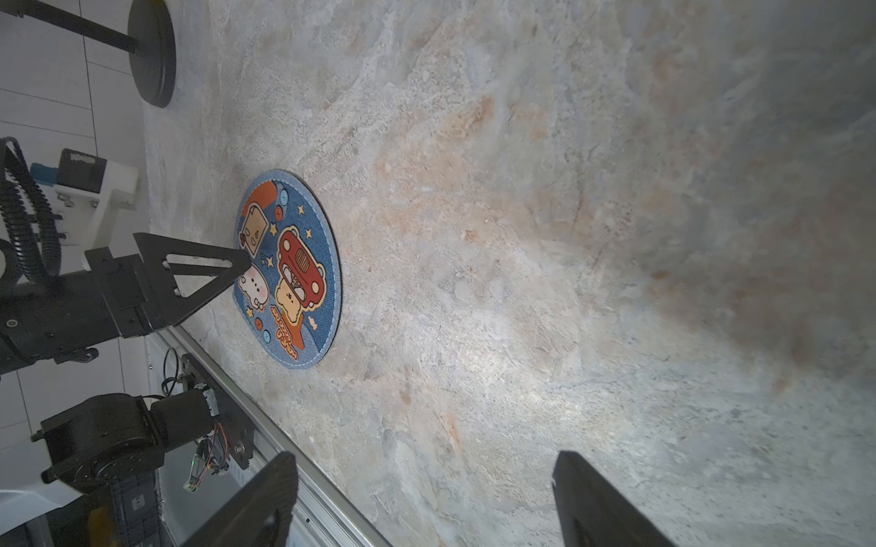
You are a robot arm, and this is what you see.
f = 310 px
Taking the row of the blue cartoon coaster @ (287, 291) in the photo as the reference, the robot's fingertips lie below it.
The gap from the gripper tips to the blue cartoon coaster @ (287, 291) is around 256mm.
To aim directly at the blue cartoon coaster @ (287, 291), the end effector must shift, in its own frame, down.
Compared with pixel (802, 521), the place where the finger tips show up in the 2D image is higher.
